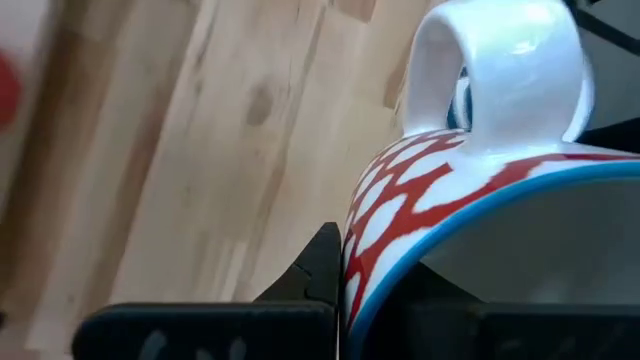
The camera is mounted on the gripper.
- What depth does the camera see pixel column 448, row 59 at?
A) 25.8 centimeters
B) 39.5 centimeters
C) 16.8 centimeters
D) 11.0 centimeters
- D) 11.0 centimeters
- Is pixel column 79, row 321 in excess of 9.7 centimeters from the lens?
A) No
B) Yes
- B) Yes
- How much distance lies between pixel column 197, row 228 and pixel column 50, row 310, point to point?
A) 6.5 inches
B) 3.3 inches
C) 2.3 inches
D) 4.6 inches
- D) 4.6 inches
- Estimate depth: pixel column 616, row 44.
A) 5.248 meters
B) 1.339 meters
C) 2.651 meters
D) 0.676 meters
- B) 1.339 meters
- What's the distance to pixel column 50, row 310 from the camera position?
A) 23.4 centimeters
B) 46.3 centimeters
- A) 23.4 centimeters
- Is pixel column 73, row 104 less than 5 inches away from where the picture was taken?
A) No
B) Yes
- A) No
